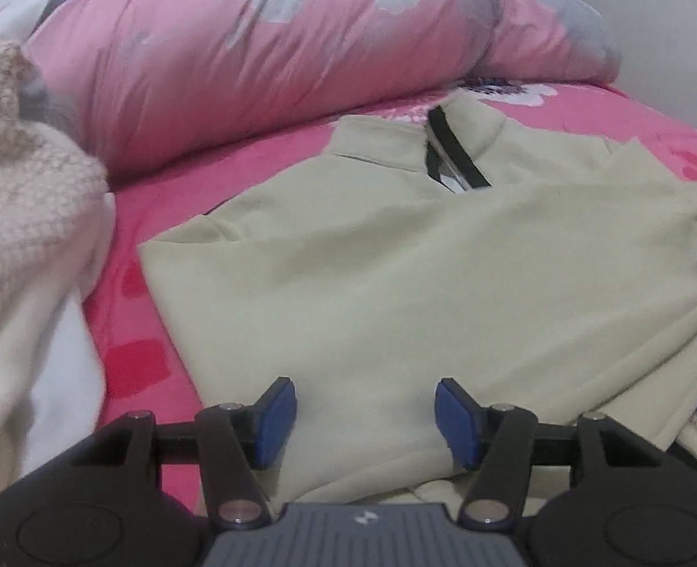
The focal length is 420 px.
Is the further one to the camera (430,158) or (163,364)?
(430,158)

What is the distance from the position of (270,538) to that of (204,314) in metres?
0.17

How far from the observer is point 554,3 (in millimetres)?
594

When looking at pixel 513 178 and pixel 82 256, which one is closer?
pixel 82 256

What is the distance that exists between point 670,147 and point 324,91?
17.98 inches

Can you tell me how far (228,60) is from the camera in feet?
1.25

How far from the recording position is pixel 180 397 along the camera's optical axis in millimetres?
189

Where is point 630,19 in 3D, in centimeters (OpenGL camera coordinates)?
(106.8, 102.1, -107.1)

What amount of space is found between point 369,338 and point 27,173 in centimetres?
30.0

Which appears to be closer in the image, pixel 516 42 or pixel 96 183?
pixel 96 183

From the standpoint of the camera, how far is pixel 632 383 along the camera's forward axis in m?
0.14

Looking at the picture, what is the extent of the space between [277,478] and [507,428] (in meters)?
0.07

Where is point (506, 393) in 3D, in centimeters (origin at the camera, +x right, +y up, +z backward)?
(6.2, -4.3, -15.1)

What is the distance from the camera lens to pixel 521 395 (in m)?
0.15

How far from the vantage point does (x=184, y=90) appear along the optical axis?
0.37 m

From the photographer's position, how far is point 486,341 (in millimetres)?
176

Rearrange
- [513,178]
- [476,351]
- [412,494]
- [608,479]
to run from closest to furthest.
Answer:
1. [608,479]
2. [412,494]
3. [476,351]
4. [513,178]

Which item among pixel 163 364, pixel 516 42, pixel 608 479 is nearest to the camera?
pixel 608 479

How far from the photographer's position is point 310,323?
0.19 m

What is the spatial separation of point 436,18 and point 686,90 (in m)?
1.18

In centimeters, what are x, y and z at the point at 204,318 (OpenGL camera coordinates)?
(-7.4, -1.8, -20.3)

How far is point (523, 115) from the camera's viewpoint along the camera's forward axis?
0.48m

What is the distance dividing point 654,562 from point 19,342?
0.802 feet
